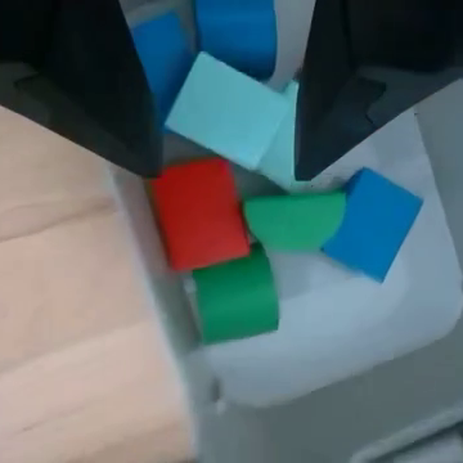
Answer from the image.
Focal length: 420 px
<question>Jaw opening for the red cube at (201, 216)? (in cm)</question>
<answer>3.0 centimetres</answer>
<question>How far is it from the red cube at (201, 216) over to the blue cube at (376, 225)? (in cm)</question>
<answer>6.9 centimetres</answer>
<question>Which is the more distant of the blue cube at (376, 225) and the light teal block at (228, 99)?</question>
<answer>the blue cube</answer>
